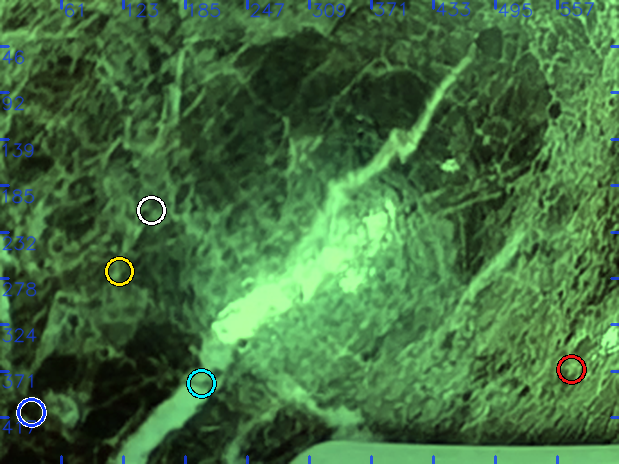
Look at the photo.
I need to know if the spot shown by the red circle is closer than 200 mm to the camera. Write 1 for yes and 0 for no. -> 1
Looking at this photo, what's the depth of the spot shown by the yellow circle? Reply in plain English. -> The distance from the camera to the spot shown by the yellow circle comes out to 81 mm.
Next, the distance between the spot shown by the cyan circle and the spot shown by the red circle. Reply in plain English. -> Going straight from the spot shown by the cyan circle to the spot shown by the red circle covers 87 mm.
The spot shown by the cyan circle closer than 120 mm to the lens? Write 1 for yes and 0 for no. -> 1
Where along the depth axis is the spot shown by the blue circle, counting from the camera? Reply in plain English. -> The camera is separated from the spot shown by the blue circle by 80 mm.
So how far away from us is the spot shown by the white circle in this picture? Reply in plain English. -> The distance between the lens and the spot shown by the white circle is 81 mm.
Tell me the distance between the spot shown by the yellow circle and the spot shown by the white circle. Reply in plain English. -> The straight-line distance between the spot shown by the yellow circle and the spot shown by the white circle is 9 mm.
